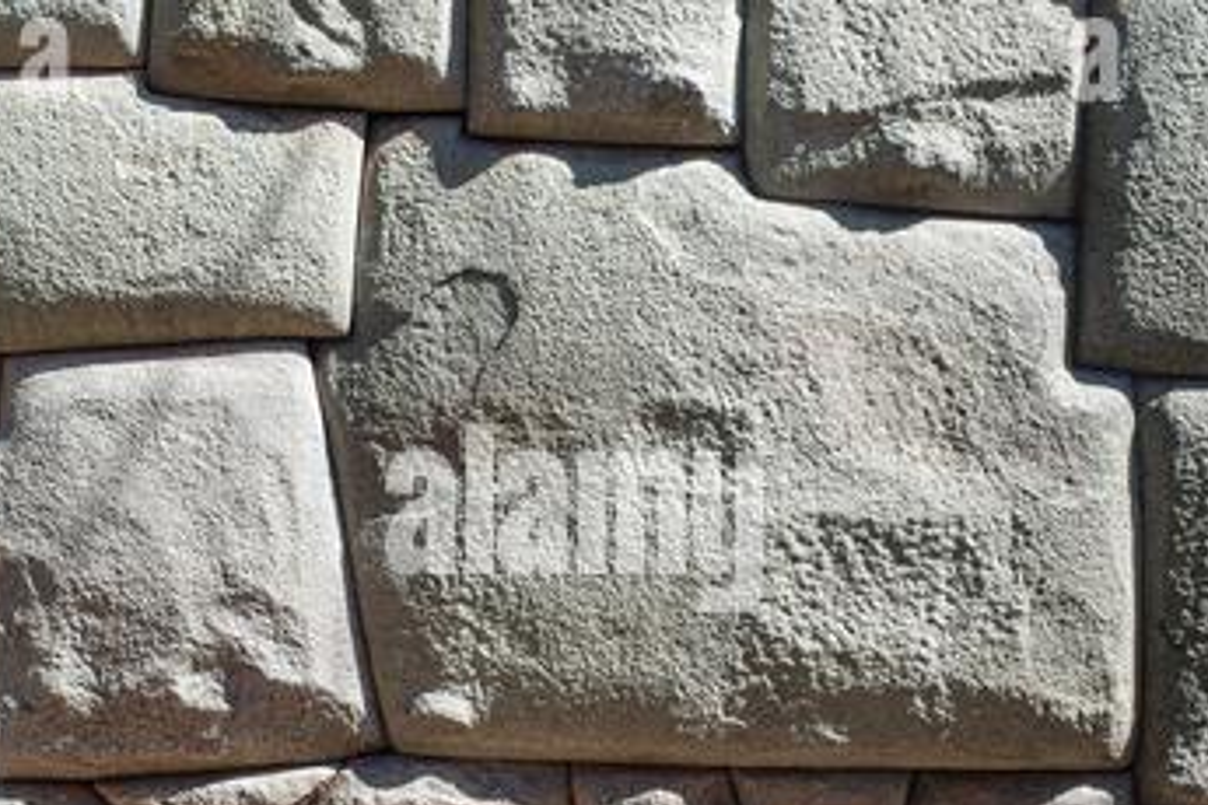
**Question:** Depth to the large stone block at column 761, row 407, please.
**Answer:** Roughly 140.9in from the viewpoint.

